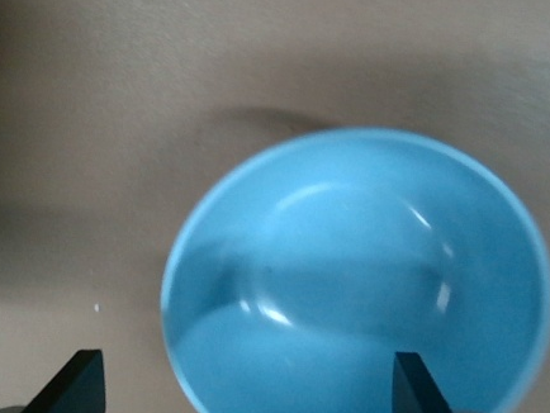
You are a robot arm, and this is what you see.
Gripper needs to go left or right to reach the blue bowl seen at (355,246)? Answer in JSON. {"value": "right"}
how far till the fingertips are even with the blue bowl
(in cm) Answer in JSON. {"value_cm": 4.9}
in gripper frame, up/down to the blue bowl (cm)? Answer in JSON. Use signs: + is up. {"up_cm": 3.6}
